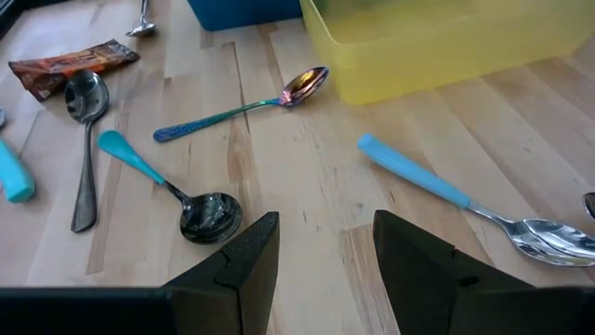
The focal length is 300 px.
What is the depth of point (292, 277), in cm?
19.0
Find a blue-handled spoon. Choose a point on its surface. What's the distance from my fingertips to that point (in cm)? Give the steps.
Where the fingertips would meet: pixel (328, 223), depth ≈ 11.0 cm
Blue-handled spoon: pixel (302, 87), depth ≈ 28.0 cm
Ahead = object depth - fingertip depth = 28.0 - 11.0 = 17.0 cm
Right of the fingertips ≈ -0.8 cm
Down from the fingertips ≈ -9.7 cm
Total distance = √(ahead² + right² + down²) = √(17.0² + (-0.8)² + (-9.7)²) = 19.6 cm
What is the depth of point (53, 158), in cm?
28.7
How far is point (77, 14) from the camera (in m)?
0.493
